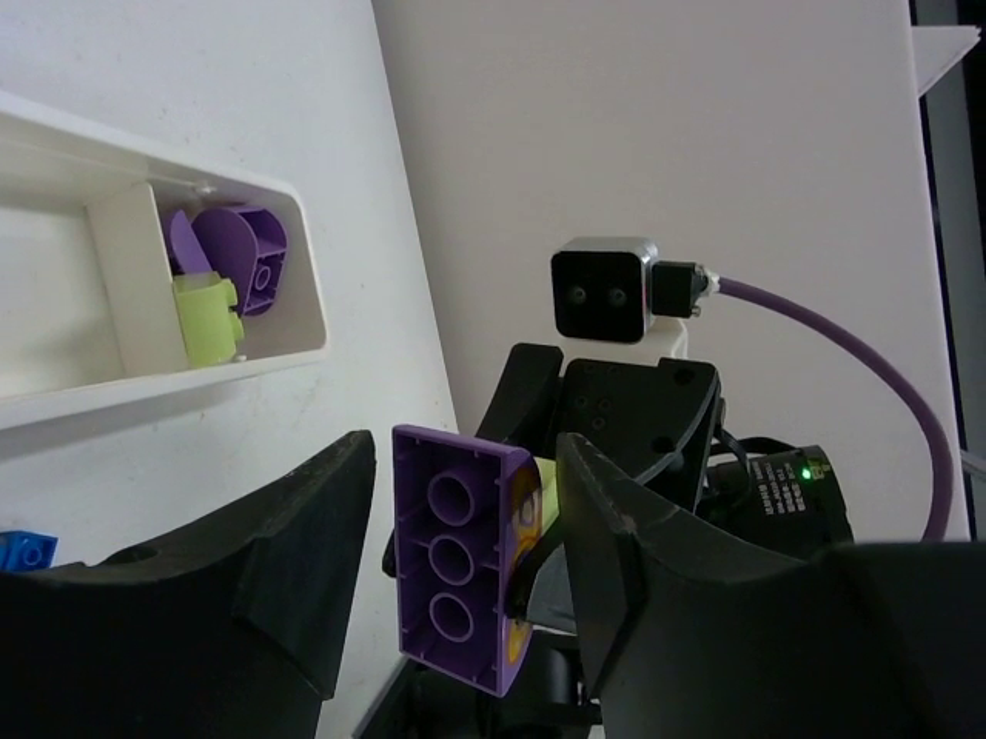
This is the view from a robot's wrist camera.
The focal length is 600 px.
Q: how far to the white tray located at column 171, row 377 from the fingertips
Use centimeters. Roughly is fine. Leave out the unit.
A: 14
Q: how far to the purple brick from the fingertips
Use centimeters. Roughly is fine. Leave out the unit.
A: 3
